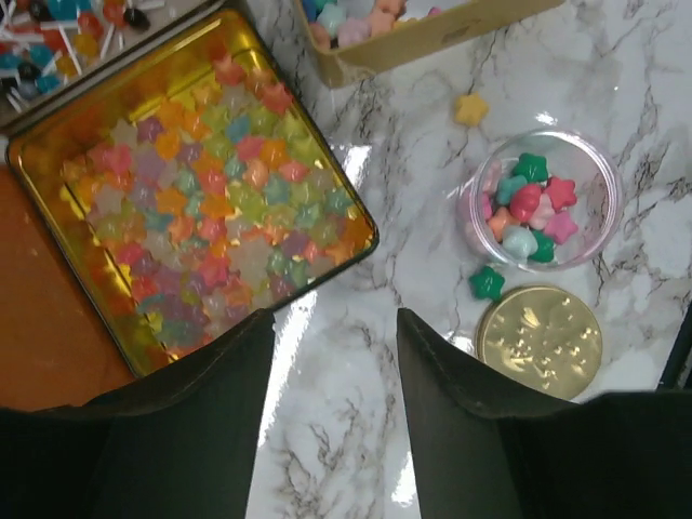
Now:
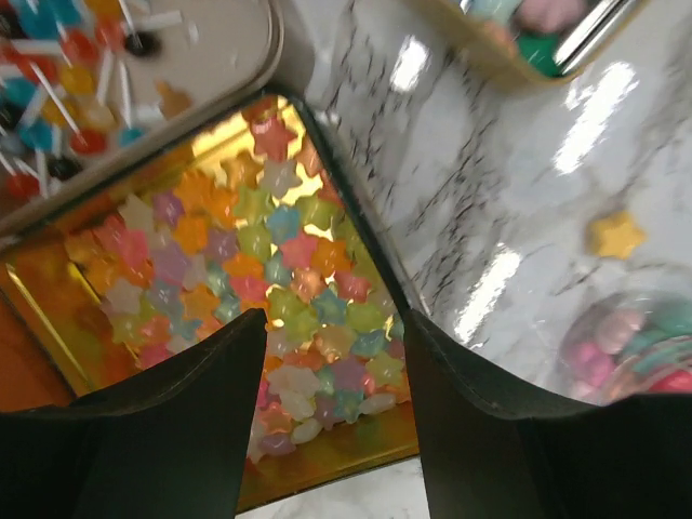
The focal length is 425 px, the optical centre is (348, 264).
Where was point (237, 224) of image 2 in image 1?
[202, 134]
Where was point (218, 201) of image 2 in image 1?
[188, 120]
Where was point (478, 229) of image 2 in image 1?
[379, 126]
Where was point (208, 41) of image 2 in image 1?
hidden
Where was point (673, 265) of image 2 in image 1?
[515, 136]
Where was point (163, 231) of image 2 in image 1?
[145, 143]
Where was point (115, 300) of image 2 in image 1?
[100, 206]
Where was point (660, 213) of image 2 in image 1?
[497, 102]
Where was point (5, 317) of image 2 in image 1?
[14, 189]
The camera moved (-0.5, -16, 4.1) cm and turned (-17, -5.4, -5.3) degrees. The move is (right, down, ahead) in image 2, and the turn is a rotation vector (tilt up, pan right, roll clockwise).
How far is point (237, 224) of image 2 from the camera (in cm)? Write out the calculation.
Same point in image 1: (202, 134)
Lens distortion: small
Corrected for the turn = (202, 134) rotated by (17, 5.4, 5.3) degrees = (247, -30)
Disparity in y = -30 - 224 = -254 px
Pixels from centre = -30 - 264 = -294 px
Depth = (focal length * move down - pixels from centre * move ahead) / disparity = (425 * (-16) - (-294) * 4.1) / (-254) = (-6800 - (-1205.4)) / (-254) = -5594.6 / (-254) = 22.0 cm
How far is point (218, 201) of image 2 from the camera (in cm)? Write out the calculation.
Same point in image 1: (188, 120)
Lens distortion: small
Corrected for the turn = (188, 120) rotated by (17, 5.4, 5.3) degrees = (232, -49)
Disparity in y = -49 - 201 = -250 px
Pixels from centre = -49 - 264 = -313 px
Depth = (focal length * move down - pixels from centre * move ahead) / disparity = (425 * (-16) - (-313) * 4.1) / (-250) = (-6800 - (-1283.3)) / (-250) = -5516.7 / (-250) = 22.1 cm
